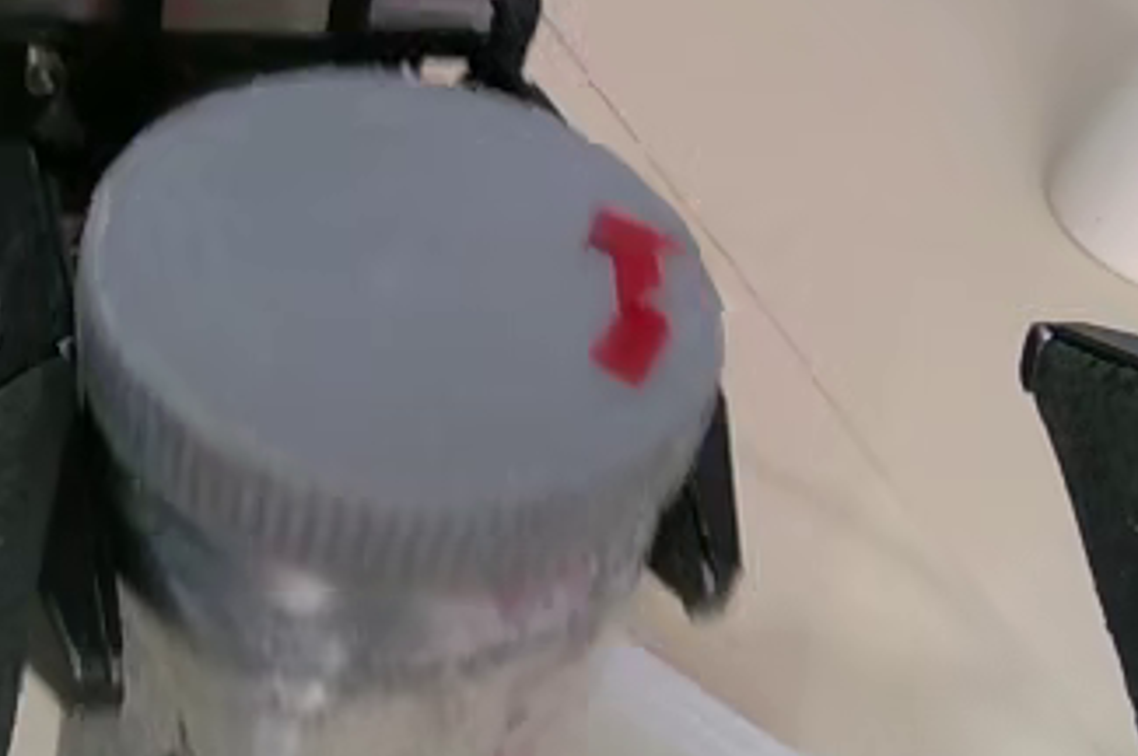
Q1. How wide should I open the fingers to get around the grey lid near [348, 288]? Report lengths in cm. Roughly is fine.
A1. 4

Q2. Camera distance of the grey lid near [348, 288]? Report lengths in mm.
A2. 96

